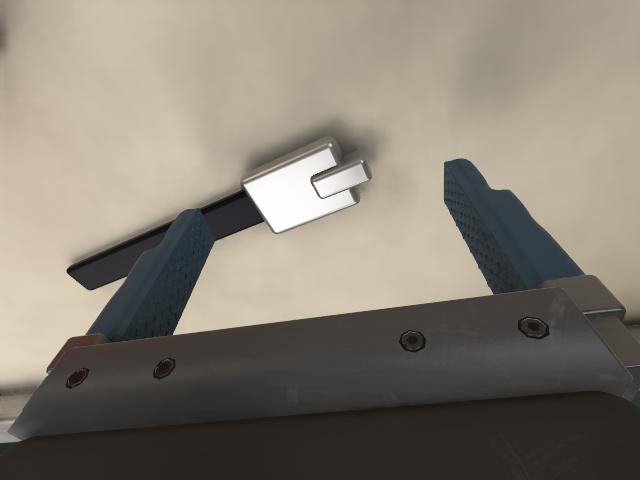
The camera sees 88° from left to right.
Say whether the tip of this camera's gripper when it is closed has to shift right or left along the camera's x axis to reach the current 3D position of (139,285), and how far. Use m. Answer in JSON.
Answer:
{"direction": "left", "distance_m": 0.062}

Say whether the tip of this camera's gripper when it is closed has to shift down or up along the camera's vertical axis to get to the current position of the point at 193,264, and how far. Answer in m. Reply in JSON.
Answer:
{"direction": "down", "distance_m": 0.027}

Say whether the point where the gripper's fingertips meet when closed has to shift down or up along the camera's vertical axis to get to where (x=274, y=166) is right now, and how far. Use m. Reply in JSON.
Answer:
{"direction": "up", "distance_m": 0.020}

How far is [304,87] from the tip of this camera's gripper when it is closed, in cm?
5.5

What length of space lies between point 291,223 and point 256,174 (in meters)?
0.033

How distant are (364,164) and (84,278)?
0.655ft

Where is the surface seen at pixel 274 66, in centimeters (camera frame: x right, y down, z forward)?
(-2.0, -7.8, 14.9)

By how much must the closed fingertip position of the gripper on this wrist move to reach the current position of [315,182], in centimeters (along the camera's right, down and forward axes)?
(-0.2, -1.2, 1.2)

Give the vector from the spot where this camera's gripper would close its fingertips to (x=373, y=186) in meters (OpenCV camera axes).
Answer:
(0.030, -0.013, 0.031)

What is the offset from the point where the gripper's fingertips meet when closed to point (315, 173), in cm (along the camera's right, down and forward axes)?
(-0.2, -1.7, 1.3)

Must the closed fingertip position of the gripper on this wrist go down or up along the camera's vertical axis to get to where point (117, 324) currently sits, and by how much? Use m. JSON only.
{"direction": "down", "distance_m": 0.042}

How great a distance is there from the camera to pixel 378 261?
0.714 feet

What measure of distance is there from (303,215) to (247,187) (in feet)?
0.109

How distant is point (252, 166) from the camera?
0.179 meters

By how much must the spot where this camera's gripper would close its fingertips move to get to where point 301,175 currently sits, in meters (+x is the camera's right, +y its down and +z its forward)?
(-0.009, -0.016, 0.014)

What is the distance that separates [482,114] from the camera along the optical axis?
0.525 ft

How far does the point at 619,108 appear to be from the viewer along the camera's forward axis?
0.157 meters

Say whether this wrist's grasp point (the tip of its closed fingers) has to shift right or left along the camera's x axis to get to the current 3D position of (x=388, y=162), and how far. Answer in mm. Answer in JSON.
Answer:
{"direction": "right", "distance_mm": 37}

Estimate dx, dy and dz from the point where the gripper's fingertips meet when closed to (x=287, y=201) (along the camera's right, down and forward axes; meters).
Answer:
(-0.017, -0.004, 0.023)

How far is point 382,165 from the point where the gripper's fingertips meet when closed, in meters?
0.047
